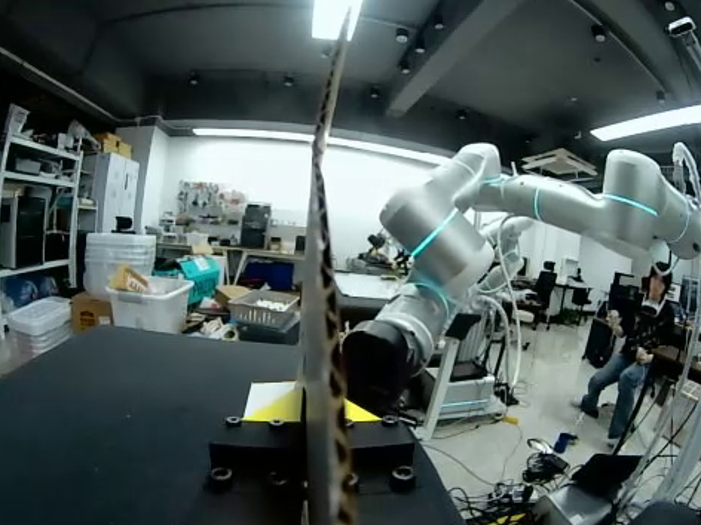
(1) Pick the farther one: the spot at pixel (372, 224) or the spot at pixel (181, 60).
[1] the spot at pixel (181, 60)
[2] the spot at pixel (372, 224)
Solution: [2] the spot at pixel (372, 224)
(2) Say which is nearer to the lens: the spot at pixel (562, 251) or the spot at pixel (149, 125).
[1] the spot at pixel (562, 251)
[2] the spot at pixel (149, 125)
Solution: [2] the spot at pixel (149, 125)
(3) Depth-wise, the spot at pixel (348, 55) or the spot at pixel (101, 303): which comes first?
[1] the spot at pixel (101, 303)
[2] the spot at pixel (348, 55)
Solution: [1] the spot at pixel (101, 303)
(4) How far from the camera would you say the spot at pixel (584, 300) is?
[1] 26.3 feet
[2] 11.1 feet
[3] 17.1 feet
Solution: [3] 17.1 feet
